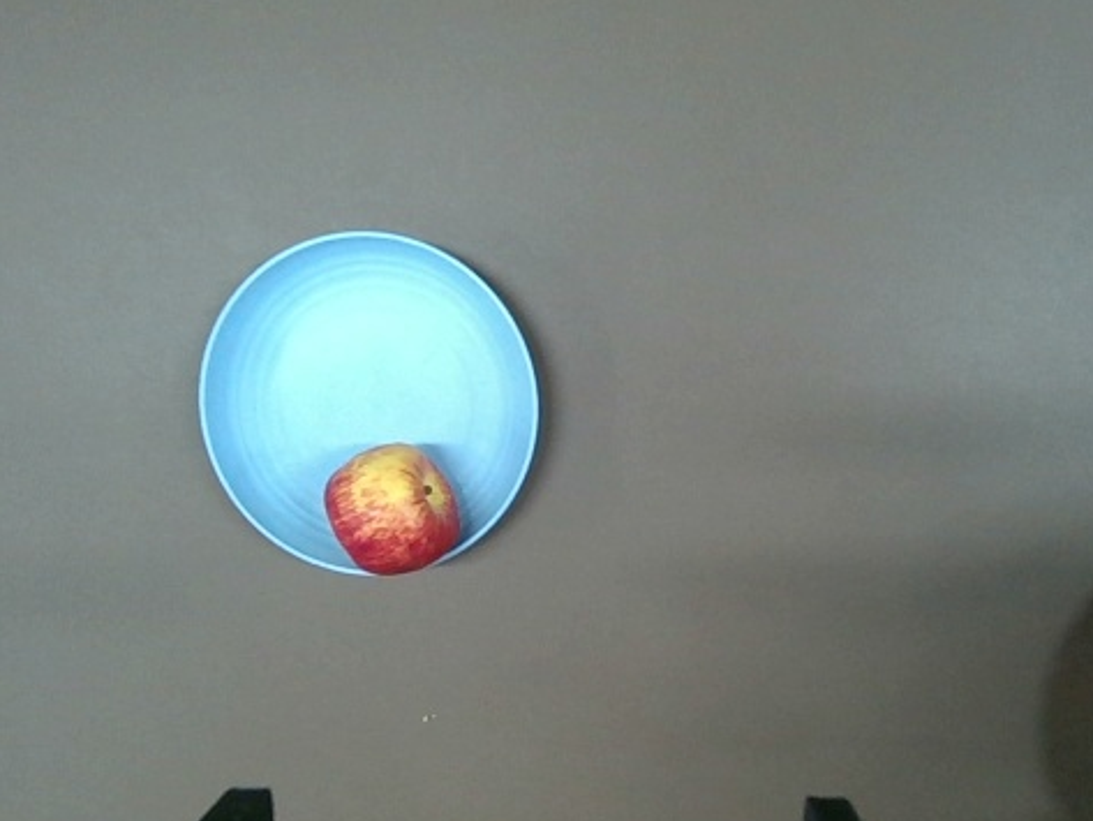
width across the apple ... 66 mm
Euclidean the apple at (391, 505)–the blue plate at (354, 343) ... 114 mm
the apple depth (from camera) ... 483 mm
the blue plate camera distance ... 533 mm
